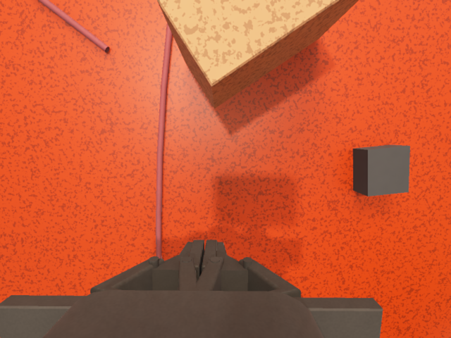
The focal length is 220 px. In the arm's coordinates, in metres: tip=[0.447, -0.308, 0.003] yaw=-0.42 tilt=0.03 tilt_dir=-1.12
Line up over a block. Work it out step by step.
Block: pixel (381, 170)
Where the gripper would land: (209, 213)
Offset right in the image: about 0.134 m
Offset up in the image: about 0.042 m
Image right, in the arm's axes = (cos(yaw), sin(yaw)) = (cos(-0.42), sin(-0.42)) = (0.913, -0.408)
Image up, in the arm's axes = (-sin(yaw), cos(yaw)) = (0.408, 0.913)
Move = offset right * image right + offset up * image up = 0.134 * (0.913, -0.408) + 0.042 * (0.408, 0.913) = (0.139, -0.016) m
Target = tip + move = (0.447, -0.308) + (0.139, -0.016) = (0.586, -0.324) m
Length of the move = sqrt(0.139^2 + (-0.016)^2) = 0.140 m
Lined up already (within 0.02 m)? 0.140 >= 0.02, so no
